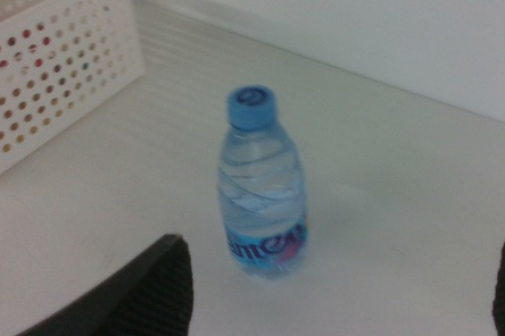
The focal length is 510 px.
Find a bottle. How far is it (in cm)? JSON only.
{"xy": [263, 187], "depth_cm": 34.5}
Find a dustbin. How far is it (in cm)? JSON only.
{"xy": [33, 41], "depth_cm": 48.6}
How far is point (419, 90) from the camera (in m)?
0.596
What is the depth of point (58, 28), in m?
0.507
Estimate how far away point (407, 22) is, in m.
0.549
